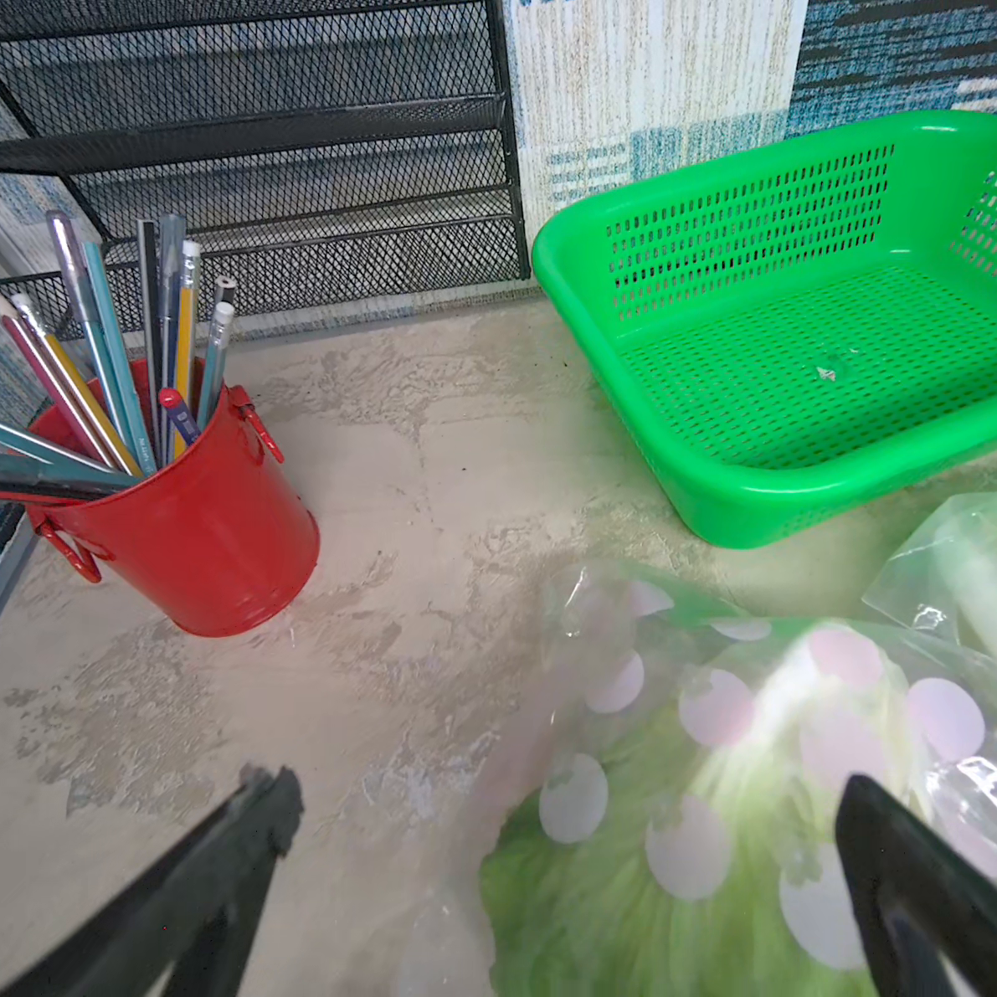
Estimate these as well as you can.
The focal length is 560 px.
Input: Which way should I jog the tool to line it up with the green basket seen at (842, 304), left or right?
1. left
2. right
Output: 2
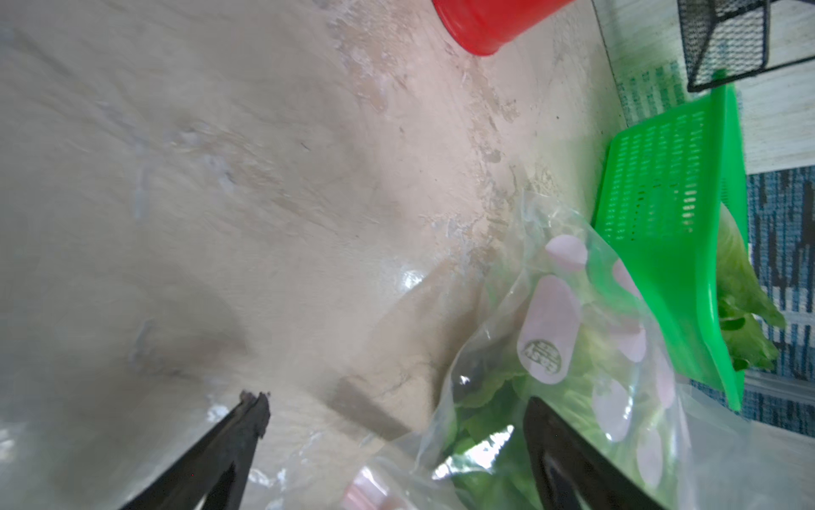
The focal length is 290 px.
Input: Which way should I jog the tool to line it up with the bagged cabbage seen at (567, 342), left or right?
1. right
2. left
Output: 1
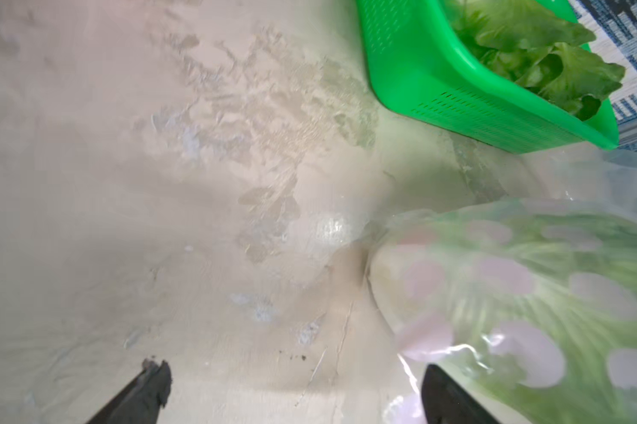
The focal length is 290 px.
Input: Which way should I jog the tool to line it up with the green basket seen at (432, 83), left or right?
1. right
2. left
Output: 1
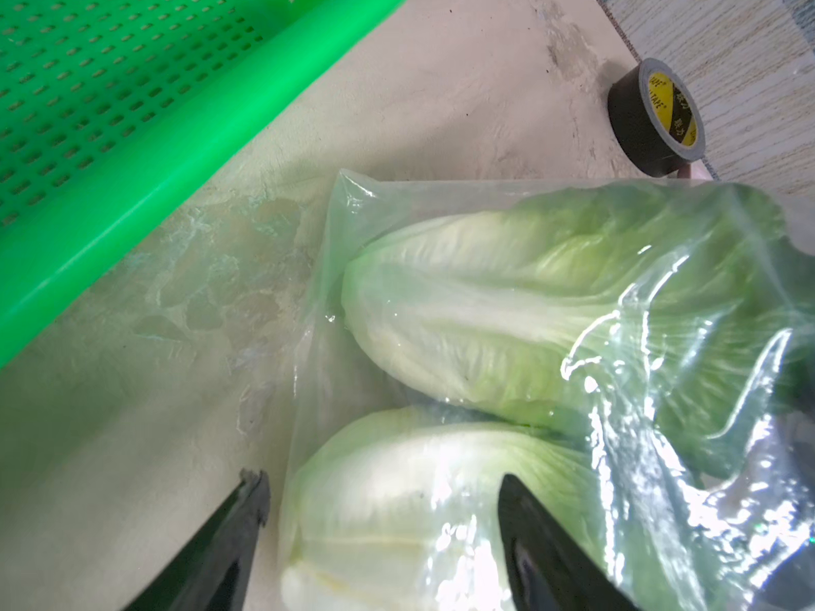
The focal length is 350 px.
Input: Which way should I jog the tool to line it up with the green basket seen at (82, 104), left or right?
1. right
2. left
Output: 2
